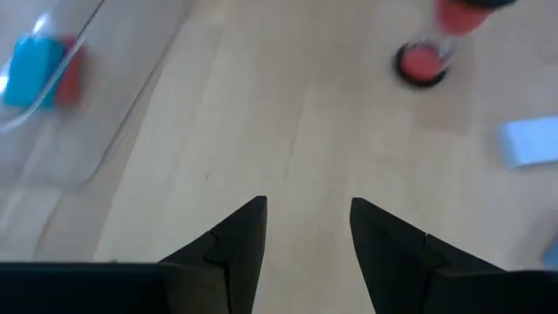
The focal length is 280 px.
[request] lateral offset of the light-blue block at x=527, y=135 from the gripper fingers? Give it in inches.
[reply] 7.1 inches to the right
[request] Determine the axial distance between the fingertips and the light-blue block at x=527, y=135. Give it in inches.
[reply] about 4.5 inches
